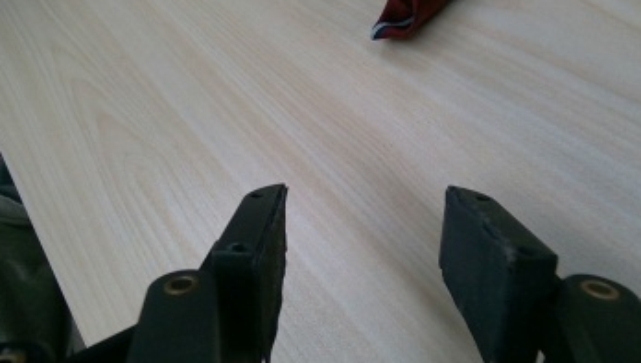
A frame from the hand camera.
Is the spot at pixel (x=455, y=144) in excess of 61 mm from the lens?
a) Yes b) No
a

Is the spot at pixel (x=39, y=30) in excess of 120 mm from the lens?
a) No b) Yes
b

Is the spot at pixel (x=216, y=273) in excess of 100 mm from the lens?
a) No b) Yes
a

